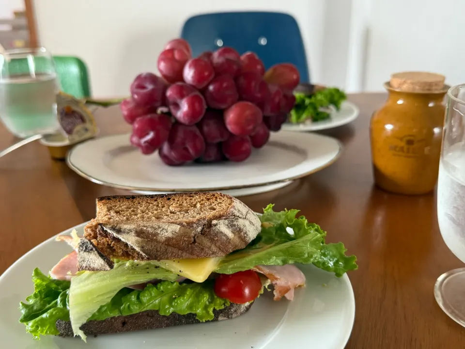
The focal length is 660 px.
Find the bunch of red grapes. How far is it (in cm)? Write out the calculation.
Pixel: (208, 104)
Edges: (125, 117), (292, 92)
Span in pixels = sqrt((292 - 125)^2 + (117 - 92)^2) = 169 px
Physical span: about 15.3 cm
Depth = focal length * physical span / span in pixels = 660 * 15.3 / 169 = 59.8 cm
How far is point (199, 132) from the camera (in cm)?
59.4
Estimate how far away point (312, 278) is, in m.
0.437
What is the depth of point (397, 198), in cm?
55.7
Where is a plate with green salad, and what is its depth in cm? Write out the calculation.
Pixel: (319, 109)
Edges: (289, 113), (355, 105)
Span in pixels = sqrt((355 - 289)^2 + (113 - 105)^2) = 66 px
Physical span: about 7.5 cm
Depth = focal length * physical span / span in pixels = 660 * 7.5 / 66 = 75.0 cm
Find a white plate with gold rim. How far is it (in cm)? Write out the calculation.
Pixel: (202, 178)
Edges: (72, 168), (337, 156)
Span in pixels = sqrt((337 - 72)^2 + (168 - 156)^2) = 265 px
Physical span: about 24.2 cm
Depth = focal length * physical span / span in pixels = 660 * 24.2 / 265 = 60.3 cm
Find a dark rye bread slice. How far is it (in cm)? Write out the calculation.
Pixel: (147, 321)
Edges: (59, 331), (251, 306)
Span in pixels = sqrt((251 - 59)^2 + (331 - 306)^2) = 194 px
Physical span: about 12.2 cm
Depth = focal length * physical span / span in pixels = 660 * 12.2 / 194 = 41.5 cm
